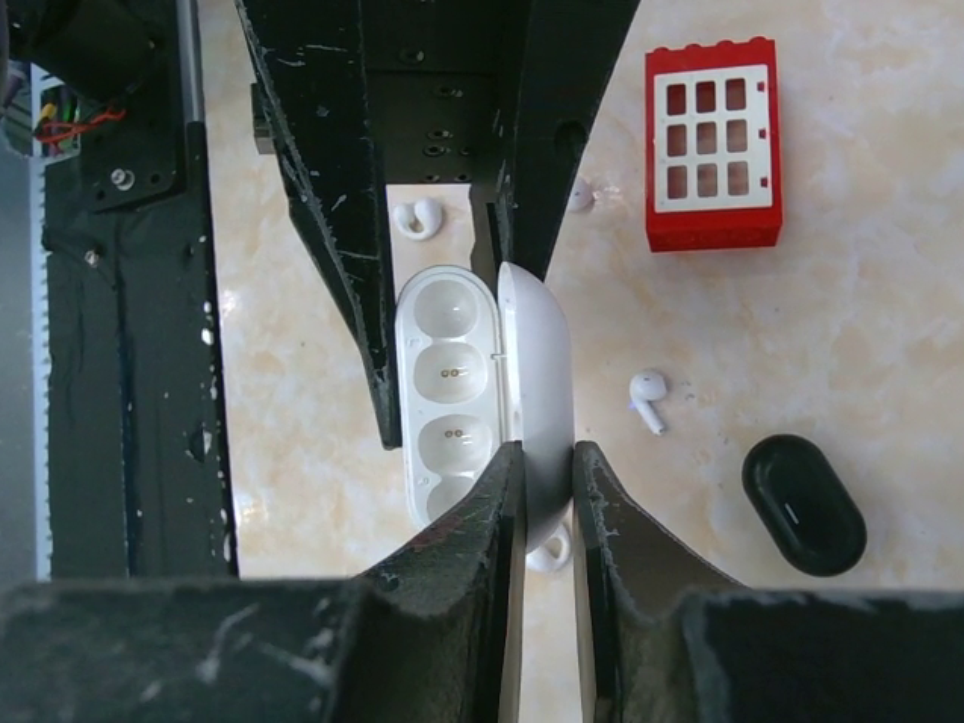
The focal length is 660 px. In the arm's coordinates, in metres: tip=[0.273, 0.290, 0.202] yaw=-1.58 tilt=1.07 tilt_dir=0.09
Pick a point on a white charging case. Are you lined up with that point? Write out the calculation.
White charging case: pixel (486, 366)
Going straight down, the gripper lands at: (552, 457)
Gap right in the picture ~ -0.015 m
Gap up in the picture ~ 0.021 m
Picture right, in the arm's axes = (cos(yaw), sin(yaw)) = (cos(-1.58), sin(-1.58)) = (-0.009, -1.000)
Picture up, in the arm's axes = (-sin(yaw), cos(yaw)) = (1.000, -0.009)
Move = gap right * picture right + gap up * picture up = -0.015 * (-0.009, -1.000) + 0.021 * (1.000, -0.009) = (0.021, 0.015) m
New position = tip + move = (0.273, 0.290) + (0.021, 0.015) = (0.294, 0.305) m
Distance to move = sqrt(0.021**2 + 0.015**2) = 0.026 m
Lined up (within 0.02 m)? 0.026 >= 0.02, so no
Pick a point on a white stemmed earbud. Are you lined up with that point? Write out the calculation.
White stemmed earbud: pixel (646, 381)
Going straight down, the gripper lands at: (552, 457)
Gap right in the picture ~ 0.014 m
Gap up in the picture ~ 0.047 m
Picture right, in the arm's axes = (cos(yaw), sin(yaw)) = (cos(-1.58), sin(-1.58)) = (-0.009, -1.000)
Picture up, in the arm's axes = (-sin(yaw), cos(yaw)) = (1.000, -0.009)
Move = gap right * picture right + gap up * picture up = 0.014 * (-0.009, -1.000) + 0.047 * (1.000, -0.009) = (0.047, -0.014) m
New position = tip + move = (0.273, 0.290) + (0.047, -0.014) = (0.320, 0.276) m
Distance to move = sqrt(0.047**2 + (-0.014)**2) = 0.049 m
Lined up (within 0.02 m)? 0.049 >= 0.02, so no
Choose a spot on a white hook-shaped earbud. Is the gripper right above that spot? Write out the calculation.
White hook-shaped earbud: pixel (419, 218)
Going straight down, the gripper lands at: (552, 457)
Gap right in the picture ~ -0.112 m
Gap up in the picture ~ 0.145 m
Picture right, in the arm's axes = (cos(yaw), sin(yaw)) = (cos(-1.58), sin(-1.58)) = (-0.009, -1.000)
Picture up, in the arm's axes = (-sin(yaw), cos(yaw)) = (1.000, -0.009)
Move = gap right * picture right + gap up * picture up = -0.112 * (-0.009, -1.000) + 0.145 * (1.000, -0.009) = (0.146, 0.111) m
New position = tip + move = (0.273, 0.290) + (0.146, 0.111) = (0.419, 0.401) m
Distance to move = sqrt(0.146**2 + 0.111**2) = 0.183 m
Lined up (within 0.02 m)? 0.183 >= 0.02, so no
